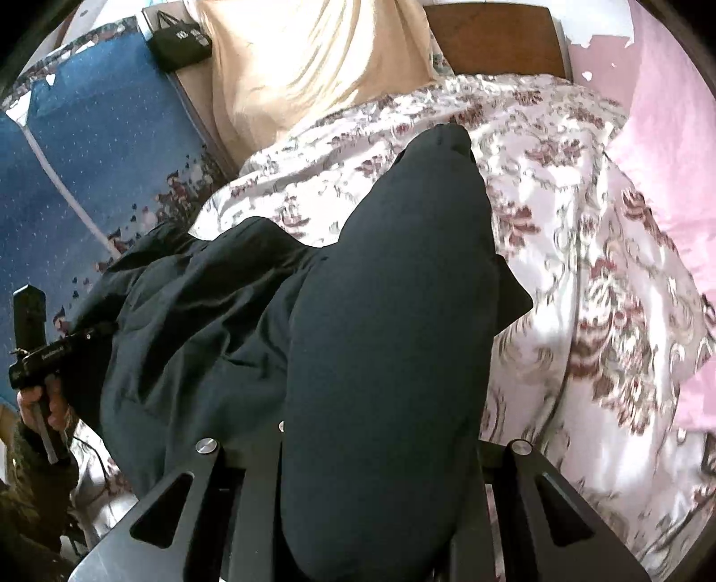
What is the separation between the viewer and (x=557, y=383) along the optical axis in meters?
0.185

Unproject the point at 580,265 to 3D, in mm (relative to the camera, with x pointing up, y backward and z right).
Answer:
(43, -237, 256)

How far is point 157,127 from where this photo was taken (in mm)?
762

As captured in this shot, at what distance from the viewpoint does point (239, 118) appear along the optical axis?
102.8 cm

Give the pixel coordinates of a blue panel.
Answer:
[90, 157]

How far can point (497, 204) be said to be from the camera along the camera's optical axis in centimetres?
36.7

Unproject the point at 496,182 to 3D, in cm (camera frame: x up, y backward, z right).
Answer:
(20.7, -40.1, 24.0)

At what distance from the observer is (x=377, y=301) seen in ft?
0.244

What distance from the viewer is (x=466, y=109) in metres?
0.581

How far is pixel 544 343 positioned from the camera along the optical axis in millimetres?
212

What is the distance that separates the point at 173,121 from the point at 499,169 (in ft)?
4.299

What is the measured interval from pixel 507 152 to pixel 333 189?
0.379 meters

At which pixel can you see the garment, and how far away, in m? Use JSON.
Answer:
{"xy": [394, 314], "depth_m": 0.072}

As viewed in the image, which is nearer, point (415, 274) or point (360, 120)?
point (415, 274)

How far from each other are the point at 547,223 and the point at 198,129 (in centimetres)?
152.0

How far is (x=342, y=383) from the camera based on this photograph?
0.068 m

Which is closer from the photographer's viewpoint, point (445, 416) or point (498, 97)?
point (445, 416)

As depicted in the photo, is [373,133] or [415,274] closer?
[415,274]

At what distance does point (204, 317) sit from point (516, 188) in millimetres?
471
